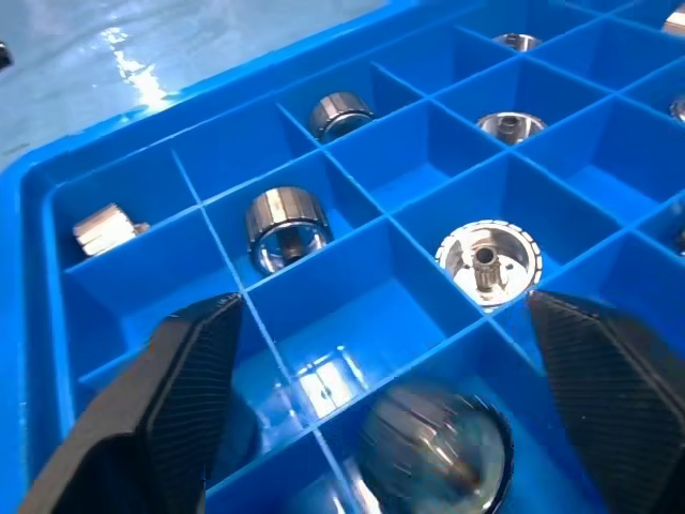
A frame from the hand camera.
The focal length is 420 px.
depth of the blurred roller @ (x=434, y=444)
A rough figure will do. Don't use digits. Ten centimetres
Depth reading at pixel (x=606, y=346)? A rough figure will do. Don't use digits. Seven centimetres
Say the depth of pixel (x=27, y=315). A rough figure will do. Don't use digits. Twelve centimetres
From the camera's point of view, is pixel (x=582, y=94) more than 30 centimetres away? No
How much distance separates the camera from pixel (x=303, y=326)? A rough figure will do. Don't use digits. Sixteen centimetres
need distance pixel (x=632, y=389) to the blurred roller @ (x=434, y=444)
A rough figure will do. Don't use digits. Five centimetres
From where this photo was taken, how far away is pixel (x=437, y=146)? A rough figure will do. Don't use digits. Twenty centimetres
